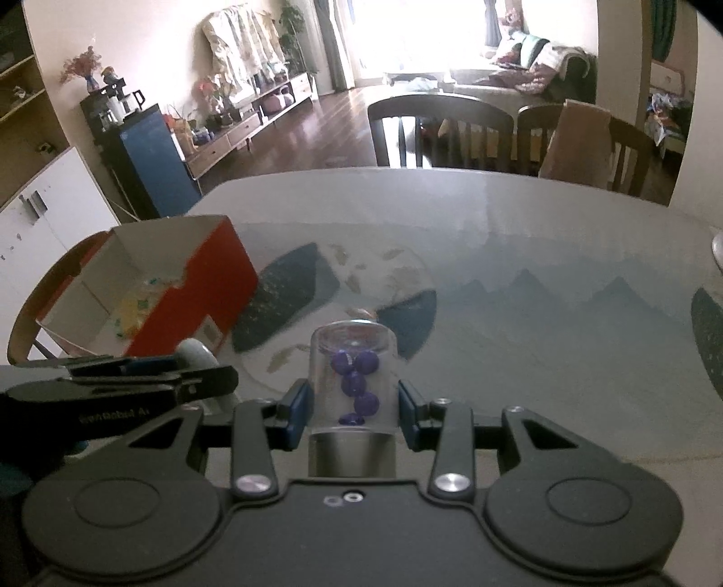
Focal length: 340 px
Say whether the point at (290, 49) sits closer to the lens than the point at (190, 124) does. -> no
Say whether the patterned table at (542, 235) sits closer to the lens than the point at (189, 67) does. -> yes
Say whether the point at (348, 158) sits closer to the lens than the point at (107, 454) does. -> no
